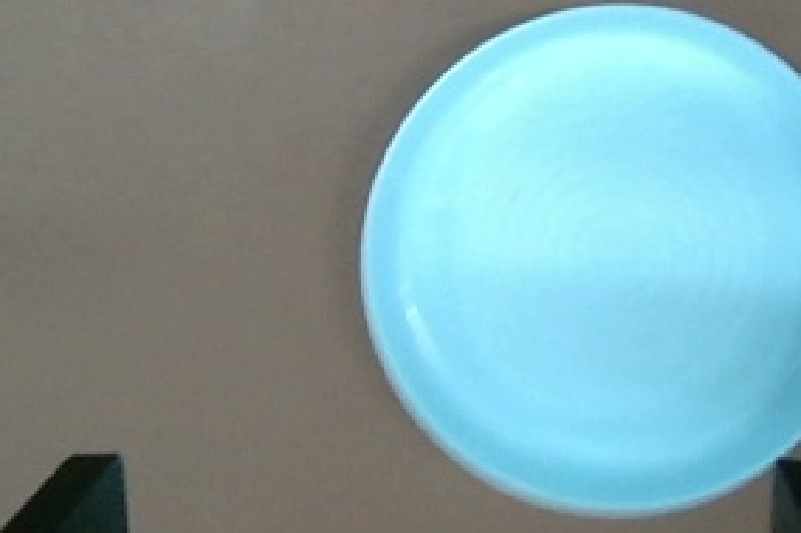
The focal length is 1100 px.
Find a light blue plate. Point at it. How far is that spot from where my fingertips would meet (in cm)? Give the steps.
Where the fingertips would meet: pixel (448, 521), depth ≈ 16.4 cm
Light blue plate: pixel (624, 238), depth ≈ 41.2 cm
Ahead = object depth - fingertip depth = 41.2 - 16.4 = 24.8 cm
Right of the fingertips ≈ 5.1 cm
Down from the fingertips ≈ -1.3 cm
Distance = √(ahead² + right² + down²) = √(24.8² + 5.1² + (-1.3)²) = 25.4 cm
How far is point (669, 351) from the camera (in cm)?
41.4
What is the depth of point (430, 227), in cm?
41.4
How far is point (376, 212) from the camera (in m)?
0.404
